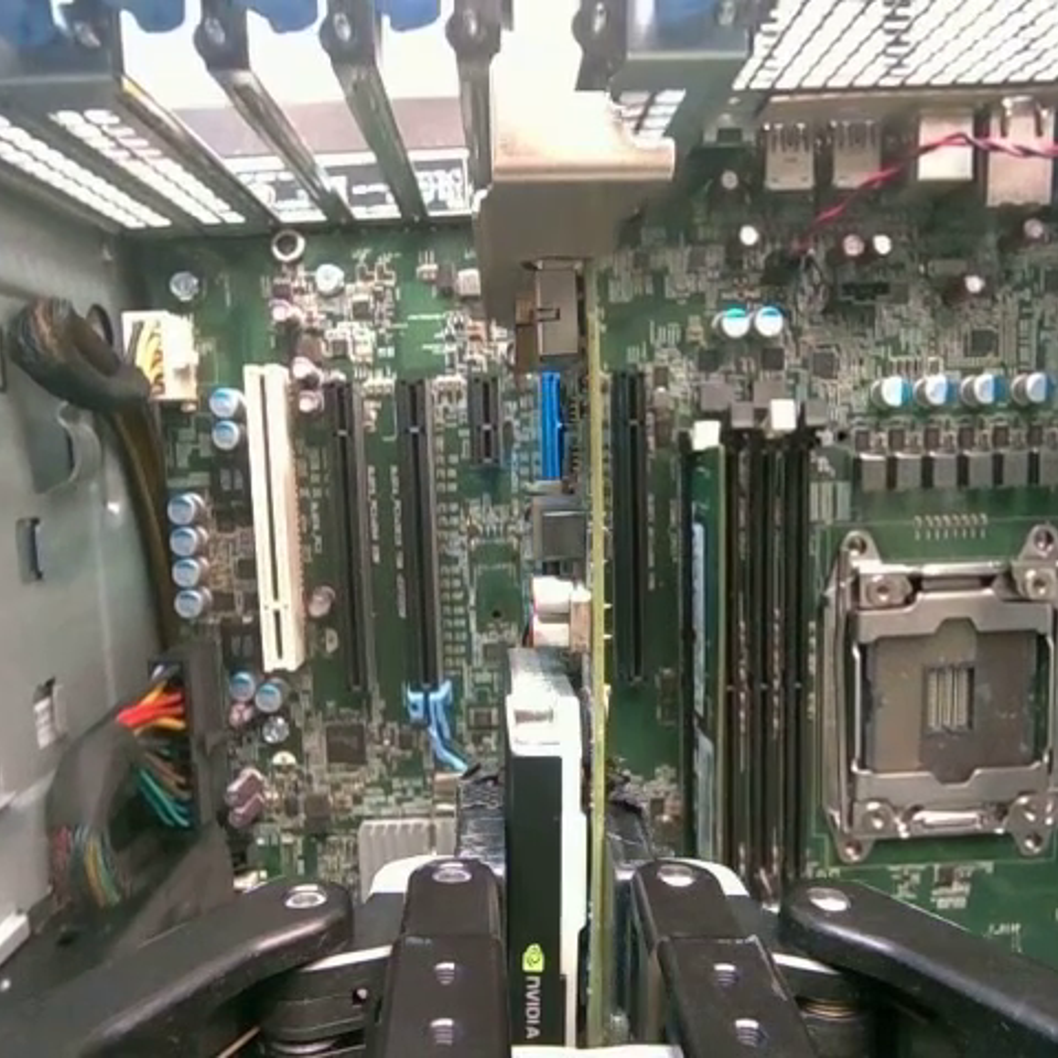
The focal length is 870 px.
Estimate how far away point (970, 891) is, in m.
0.269
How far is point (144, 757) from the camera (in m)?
0.217
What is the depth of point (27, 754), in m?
0.193
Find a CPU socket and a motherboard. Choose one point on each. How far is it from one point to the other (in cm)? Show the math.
CPU socket: at (951, 655), depth: about 25.7 cm
Motherboard: at (887, 417), depth: about 25.2 cm
Difference in the image plane: about 7.3 cm
Depth difference = 25.7 - 25.2 = 0.5 cm
Straight-line distance = sqrt(difference in the image plane^2 + depth difference^2) = sqrt(7.3^2 + 0.5^2) = 7.3 cm
